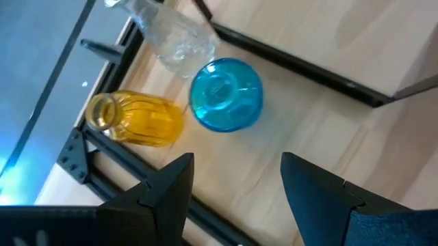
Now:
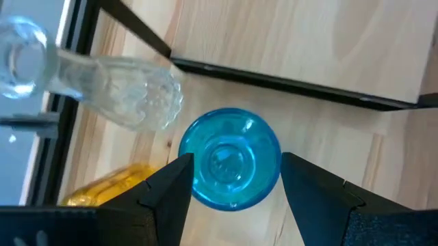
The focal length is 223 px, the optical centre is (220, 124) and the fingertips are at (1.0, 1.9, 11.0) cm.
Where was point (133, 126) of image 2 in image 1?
[171, 65]
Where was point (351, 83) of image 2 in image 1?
[342, 69]
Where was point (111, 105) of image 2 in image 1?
[162, 41]
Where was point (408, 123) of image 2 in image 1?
[395, 124]
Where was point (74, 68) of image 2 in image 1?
[144, 3]
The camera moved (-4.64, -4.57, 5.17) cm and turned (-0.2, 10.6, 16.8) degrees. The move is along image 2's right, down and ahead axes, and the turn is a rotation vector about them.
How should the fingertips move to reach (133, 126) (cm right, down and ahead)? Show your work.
In image 1: (171, 65)
Lens distortion: small
Corrected for the turn = (171, 65) rotated by (0.2, -10.6, -16.8) degrees = (109, 84)
Shift in y = 84 - 126 = -42 px
Pixels from centre = 84 - 124 = -40 px
Depth = (focal length · move down - pixels from centre · move ahead) / shift = (223 · (-4.57) - (-40) · 5.17) / (-42) = (-1019.11 - (-206.8)) / (-42) = -812.31 / (-42) = 19.3 cm
Right of the camera = (x - centre x) · depth / focal length = (133 - 220) · 19.3 / 223 = -7.5 cm
Down from the camera = (y - centre y) · depth / focal length = (126 - 124) · 19.3 / 223 = 0.2 cm
From the fingertips = (right, down, depth) - fingertips = (-7.5, 0.2, 19.3) - (1.0, 1.9, 11.0) = (-8.5, -1.7, 8.3) cm
Between the fingers? no
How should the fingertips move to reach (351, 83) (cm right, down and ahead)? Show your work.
In image 1: (342, 69)
Lens distortion: small
Corrected for the turn = (342, 69) rotated by (0.2, -10.6, -16.8) degrees = (274, 47)
Shift in x = 274 - 351 = -77 px
Pixels from centre = 274 - 220 = 54 px
Depth = (focal length · move right - pixels from centre · move ahead) / shift = (223 · (-4.64) - 54 · 5.17) / (-77) = (-1034.72 - 279.18) / (-77) = -1313.9 / (-77) = 17.1 cm
Right of the camera = (x - centre x) · depth / focal length = (351 - 220) · 17.1 / 223 = 10.0 cm
Down from the camera = (y - centre y) · depth / focal length = (83 - 124) · 17.1 / 223 = -3.1 cm
From the fingertips = (right, down, depth) - fingertips = (10.0, -3.1, 17.1) - (1.0, 1.9, 11.0) = (9.0, -5.0, 6.1) cm
Between the fingers? no
